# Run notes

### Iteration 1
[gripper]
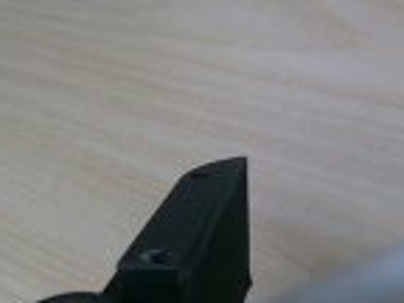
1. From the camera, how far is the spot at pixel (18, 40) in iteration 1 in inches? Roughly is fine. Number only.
7

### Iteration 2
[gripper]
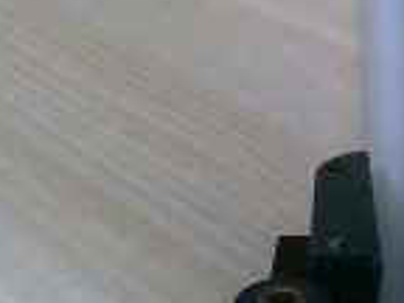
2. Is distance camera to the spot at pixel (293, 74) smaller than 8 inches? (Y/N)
Y
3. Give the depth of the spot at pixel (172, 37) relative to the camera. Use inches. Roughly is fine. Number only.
6
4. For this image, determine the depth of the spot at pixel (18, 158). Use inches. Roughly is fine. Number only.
5
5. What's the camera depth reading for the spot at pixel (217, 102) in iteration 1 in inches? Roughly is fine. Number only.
6
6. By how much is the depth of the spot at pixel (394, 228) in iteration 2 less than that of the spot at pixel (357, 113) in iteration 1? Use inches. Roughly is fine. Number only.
2
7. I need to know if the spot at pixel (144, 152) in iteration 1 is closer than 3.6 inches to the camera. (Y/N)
N
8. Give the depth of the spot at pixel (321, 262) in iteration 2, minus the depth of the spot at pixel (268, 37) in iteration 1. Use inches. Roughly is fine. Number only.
-3
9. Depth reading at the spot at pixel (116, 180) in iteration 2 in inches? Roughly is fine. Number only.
5
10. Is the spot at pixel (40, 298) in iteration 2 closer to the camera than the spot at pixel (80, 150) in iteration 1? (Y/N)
Y
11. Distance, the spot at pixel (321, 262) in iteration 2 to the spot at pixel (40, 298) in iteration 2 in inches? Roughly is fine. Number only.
3
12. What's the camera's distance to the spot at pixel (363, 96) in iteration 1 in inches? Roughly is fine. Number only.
6
